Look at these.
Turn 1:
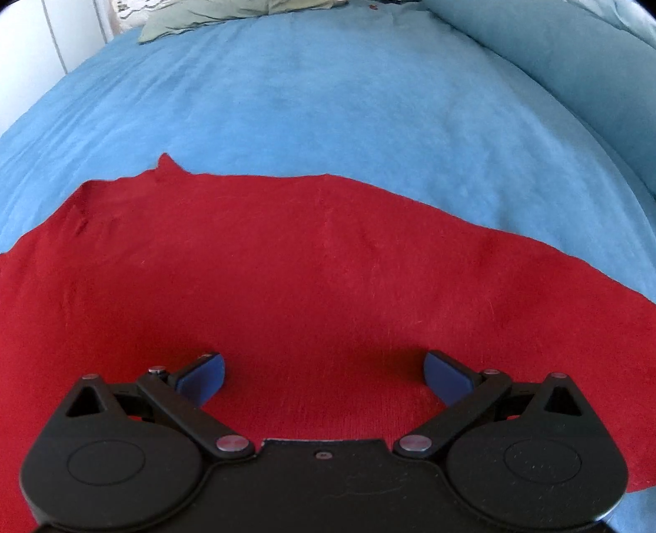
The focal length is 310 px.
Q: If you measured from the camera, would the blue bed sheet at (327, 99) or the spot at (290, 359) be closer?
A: Should be the spot at (290, 359).
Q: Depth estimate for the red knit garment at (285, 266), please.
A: Depth: 15 cm.
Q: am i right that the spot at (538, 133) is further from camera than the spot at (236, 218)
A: Yes
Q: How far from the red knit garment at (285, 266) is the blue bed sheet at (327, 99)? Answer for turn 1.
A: Just about 19 cm.
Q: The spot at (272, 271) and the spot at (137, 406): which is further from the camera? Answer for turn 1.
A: The spot at (272, 271) is further.
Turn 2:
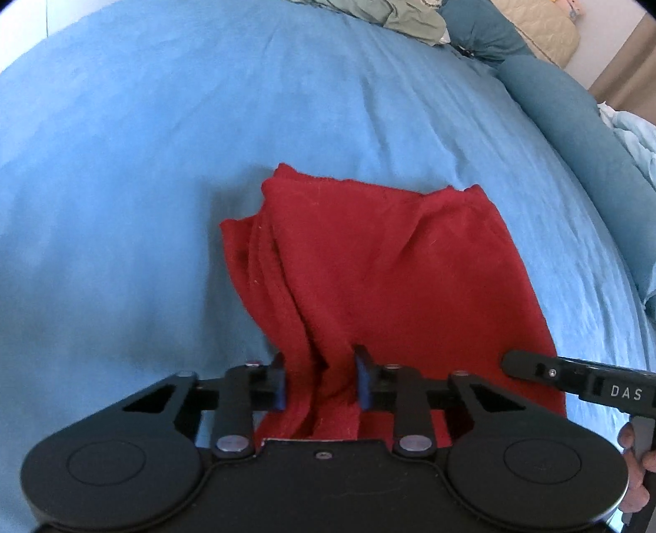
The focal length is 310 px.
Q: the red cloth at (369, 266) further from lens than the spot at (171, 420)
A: Yes
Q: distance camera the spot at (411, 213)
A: Estimated at 21 cm.
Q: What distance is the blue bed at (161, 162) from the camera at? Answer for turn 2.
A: Its depth is about 19 cm.
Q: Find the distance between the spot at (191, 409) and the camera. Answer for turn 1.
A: Its depth is about 7 cm.
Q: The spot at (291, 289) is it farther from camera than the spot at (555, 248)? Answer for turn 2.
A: No
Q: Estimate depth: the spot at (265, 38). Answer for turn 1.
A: Depth: 44 cm.
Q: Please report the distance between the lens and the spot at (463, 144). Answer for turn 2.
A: Roughly 37 cm from the viewpoint.
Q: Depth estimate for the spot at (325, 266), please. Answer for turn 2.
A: It's 17 cm away.
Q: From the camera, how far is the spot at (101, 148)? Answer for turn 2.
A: 18 cm, roughly.
